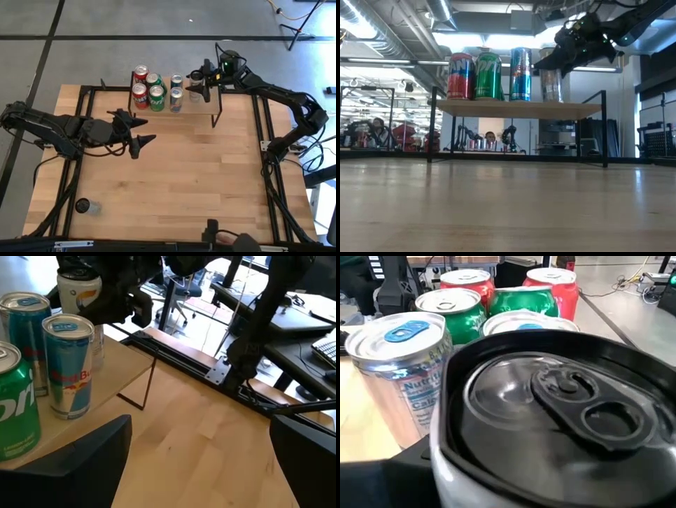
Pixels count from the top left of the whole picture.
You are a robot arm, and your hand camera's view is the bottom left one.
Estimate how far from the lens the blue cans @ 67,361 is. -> about 25.0 centimeters
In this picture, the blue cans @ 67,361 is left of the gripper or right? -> left
